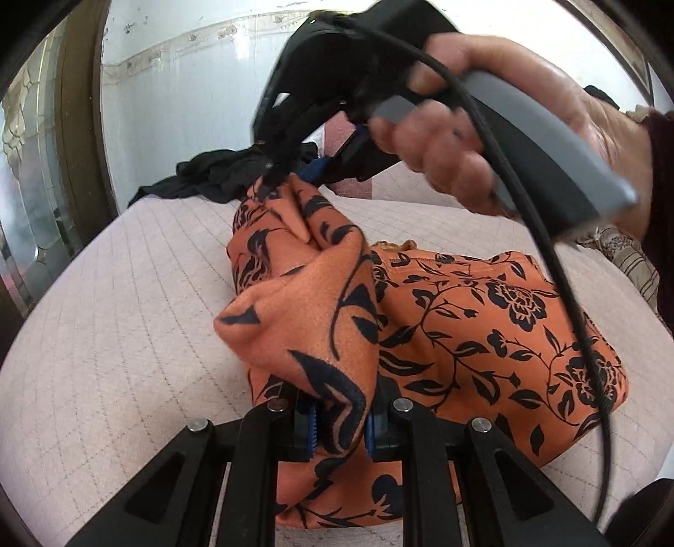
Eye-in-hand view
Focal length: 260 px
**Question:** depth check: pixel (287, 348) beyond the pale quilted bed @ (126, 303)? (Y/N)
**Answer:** N

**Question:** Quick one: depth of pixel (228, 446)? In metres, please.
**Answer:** 0.063 metres

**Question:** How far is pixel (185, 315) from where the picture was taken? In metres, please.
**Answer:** 0.234 metres

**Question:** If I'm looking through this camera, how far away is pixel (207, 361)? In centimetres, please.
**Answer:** 19.5 centimetres

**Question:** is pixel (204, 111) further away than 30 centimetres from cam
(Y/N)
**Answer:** Y

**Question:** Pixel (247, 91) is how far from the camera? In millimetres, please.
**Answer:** 628 millimetres

